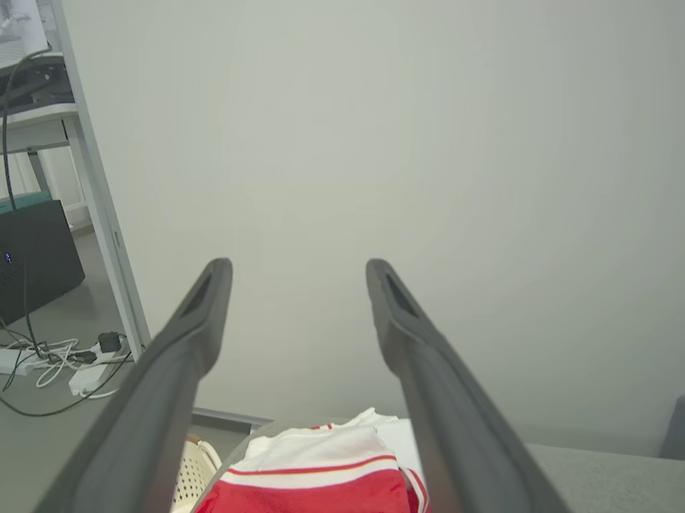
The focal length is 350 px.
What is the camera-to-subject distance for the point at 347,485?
9.93 inches

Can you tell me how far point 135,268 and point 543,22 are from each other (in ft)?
2.655

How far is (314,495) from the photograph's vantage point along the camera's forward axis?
0.251 metres

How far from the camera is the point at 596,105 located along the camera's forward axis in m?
0.442

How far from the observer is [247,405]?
0.783 meters

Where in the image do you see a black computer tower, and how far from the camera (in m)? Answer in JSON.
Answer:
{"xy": [23, 260], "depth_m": 1.352}

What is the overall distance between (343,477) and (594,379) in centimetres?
49.9

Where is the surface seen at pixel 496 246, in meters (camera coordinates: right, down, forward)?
(0.224, -0.016, 0.530)

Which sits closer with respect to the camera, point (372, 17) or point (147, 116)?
point (372, 17)

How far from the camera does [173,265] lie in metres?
0.684

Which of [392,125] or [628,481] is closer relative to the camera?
[628,481]

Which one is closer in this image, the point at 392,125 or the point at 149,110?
the point at 392,125

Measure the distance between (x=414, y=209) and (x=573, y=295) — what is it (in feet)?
0.848

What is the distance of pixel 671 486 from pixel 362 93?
0.526 m

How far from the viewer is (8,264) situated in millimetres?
1291

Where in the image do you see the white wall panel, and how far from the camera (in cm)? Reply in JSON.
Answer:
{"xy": [422, 177], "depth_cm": 51.9}

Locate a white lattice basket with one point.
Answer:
(198, 471)

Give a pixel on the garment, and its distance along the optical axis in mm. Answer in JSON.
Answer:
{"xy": [317, 485], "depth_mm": 257}

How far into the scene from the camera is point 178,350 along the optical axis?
6.9cm

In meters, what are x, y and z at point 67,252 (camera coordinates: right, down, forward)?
(-1.347, -0.017, 1.564)

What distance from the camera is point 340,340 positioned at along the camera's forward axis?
65.7 cm
